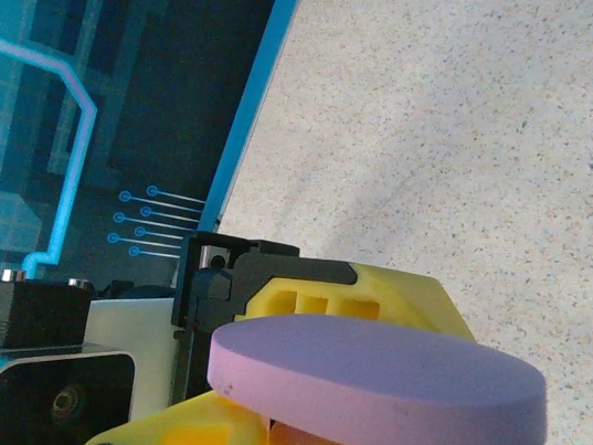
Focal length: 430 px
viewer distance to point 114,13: 58.9 cm
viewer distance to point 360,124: 48.8 cm
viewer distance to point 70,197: 64.6 cm
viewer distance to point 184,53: 65.6 cm
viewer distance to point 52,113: 59.4 cm
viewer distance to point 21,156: 59.3 cm
